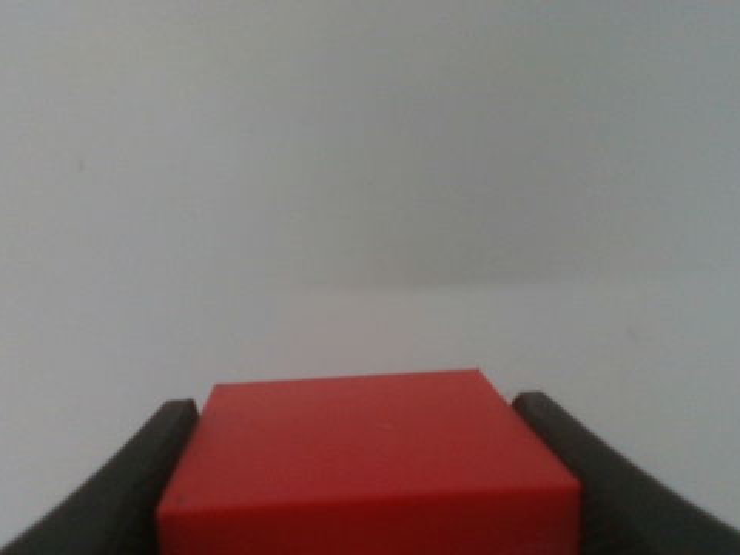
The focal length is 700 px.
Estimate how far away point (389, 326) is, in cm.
18.8
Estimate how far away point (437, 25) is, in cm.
17.9
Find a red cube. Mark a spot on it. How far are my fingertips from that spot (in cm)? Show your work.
Where the fingertips would meet: pixel (368, 448), depth: about 11.9 cm
Red cube: pixel (364, 464), depth: about 10.4 cm
Forward = object depth - fingertip depth = 10.4 - 11.9 = -1.5 cm
Right of the fingertips: about -0.1 cm
Down from the fingertips: about -0.1 cm
Straight-line distance = sqrt(forward^2 + right^2 + down^2) = sqrt((-1.5)^2 + (-0.1)^2 + (-0.1)^2) = 1.5 cm
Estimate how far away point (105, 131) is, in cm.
18.1
